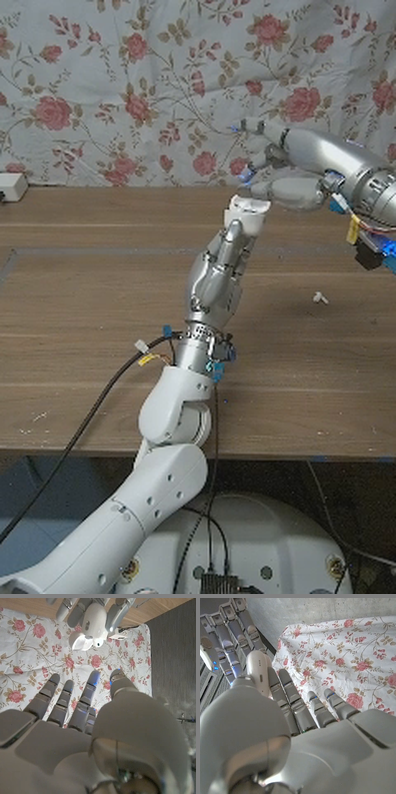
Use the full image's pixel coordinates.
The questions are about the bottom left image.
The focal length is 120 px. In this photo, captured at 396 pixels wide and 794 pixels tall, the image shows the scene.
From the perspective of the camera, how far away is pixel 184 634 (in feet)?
5.184

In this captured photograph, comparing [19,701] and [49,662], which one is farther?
[49,662]

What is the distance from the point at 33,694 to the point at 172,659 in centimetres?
177.4

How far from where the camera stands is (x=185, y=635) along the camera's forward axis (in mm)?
1575

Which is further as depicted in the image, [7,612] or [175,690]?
[175,690]

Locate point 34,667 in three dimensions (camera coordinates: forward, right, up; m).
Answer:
(0.592, -0.331, 0.136)

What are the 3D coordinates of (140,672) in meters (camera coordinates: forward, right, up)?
(1.102, 0.359, 0.183)

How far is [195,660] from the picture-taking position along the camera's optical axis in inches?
62.33

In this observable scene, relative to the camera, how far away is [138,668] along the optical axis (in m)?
1.090

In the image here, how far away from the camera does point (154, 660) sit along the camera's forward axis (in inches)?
73.61

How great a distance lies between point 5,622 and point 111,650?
25.59 inches

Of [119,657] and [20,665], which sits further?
[119,657]

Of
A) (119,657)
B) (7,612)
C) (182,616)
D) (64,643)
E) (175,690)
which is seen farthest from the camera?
(175,690)

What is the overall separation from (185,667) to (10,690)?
1.898 metres

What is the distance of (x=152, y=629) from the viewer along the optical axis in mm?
1714

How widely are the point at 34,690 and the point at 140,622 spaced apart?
77.0 cm

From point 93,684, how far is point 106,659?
2.510 feet

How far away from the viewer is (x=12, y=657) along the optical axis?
534 millimetres

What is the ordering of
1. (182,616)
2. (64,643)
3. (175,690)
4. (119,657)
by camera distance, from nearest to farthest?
1. (64,643)
2. (119,657)
3. (182,616)
4. (175,690)

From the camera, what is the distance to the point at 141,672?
1105mm

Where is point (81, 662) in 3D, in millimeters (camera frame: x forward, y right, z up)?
(757, -105, 193)

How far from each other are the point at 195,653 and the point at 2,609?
1877 mm

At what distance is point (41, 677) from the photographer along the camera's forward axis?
0.617 metres
